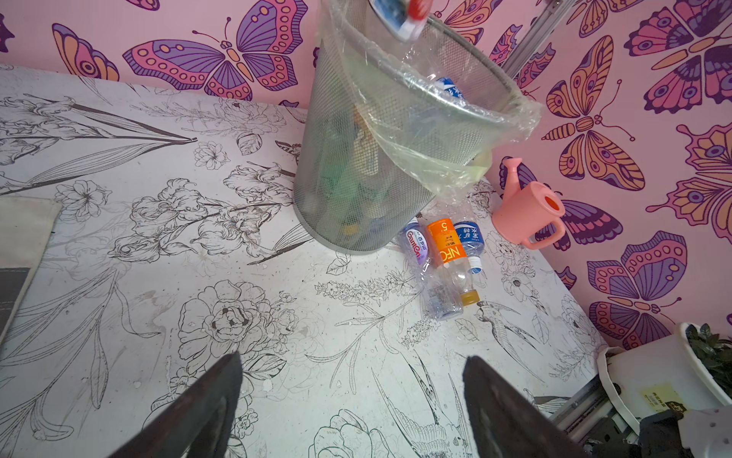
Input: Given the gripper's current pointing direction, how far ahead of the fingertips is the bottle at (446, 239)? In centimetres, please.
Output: Roughly 35.3 cm.
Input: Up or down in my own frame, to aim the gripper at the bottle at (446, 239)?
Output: To aim directly at the bottle at (446, 239), the end effector must shift, in its own frame, down.
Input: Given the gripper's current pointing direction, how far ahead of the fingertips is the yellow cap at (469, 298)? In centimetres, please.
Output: Roughly 27.8 cm.
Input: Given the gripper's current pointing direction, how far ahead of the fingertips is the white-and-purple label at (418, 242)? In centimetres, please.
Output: Roughly 33.3 cm.
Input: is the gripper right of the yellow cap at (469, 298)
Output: No.
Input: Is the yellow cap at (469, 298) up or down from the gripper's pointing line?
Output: To aim directly at the yellow cap at (469, 298), the end effector must shift, in its own frame, down.
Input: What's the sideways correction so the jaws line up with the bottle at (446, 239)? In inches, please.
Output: For the bottle at (446, 239): 6.8 in to the right.
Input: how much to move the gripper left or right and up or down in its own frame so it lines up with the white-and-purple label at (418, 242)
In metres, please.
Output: In the end effector's frame, pointing the fingers straight at the white-and-purple label at (418, 242) calls for a shift of 0.114 m to the right and 0.145 m down.
